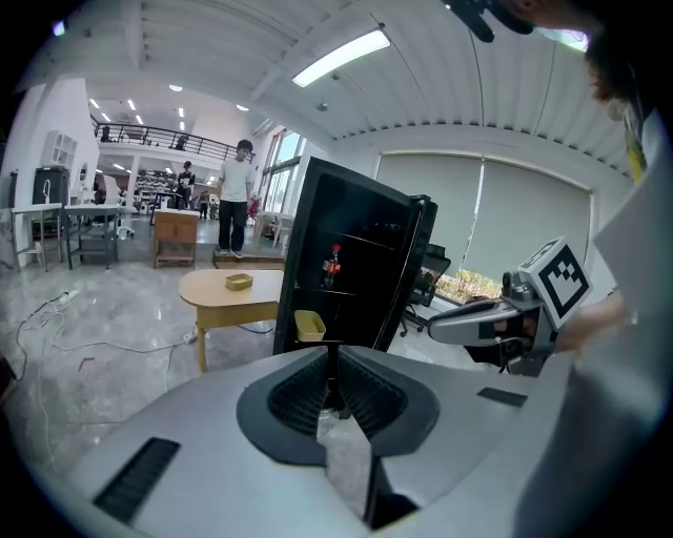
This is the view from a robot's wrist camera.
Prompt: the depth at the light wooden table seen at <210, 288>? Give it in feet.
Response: 2.4

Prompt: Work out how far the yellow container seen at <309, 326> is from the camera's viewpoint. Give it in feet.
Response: 2.0

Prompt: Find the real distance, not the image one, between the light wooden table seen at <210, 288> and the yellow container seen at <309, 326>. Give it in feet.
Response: 1.9

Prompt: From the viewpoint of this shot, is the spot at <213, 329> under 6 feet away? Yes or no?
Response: Yes

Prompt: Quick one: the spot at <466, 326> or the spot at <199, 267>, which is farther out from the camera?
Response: spot at <199, 267>

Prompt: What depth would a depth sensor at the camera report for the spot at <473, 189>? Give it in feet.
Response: 5.3

